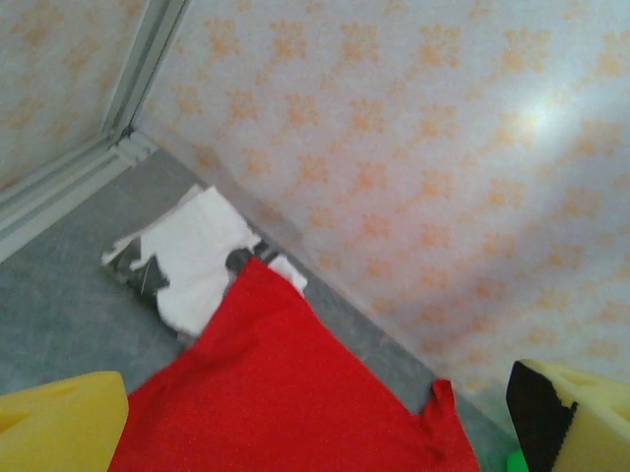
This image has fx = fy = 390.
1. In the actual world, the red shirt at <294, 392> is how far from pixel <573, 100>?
51.0 cm.
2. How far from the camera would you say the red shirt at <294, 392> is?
55.3 cm.
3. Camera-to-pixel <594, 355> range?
66.4 cm.
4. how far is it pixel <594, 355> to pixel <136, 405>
72.7 cm.
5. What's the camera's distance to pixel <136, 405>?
44.2 cm.
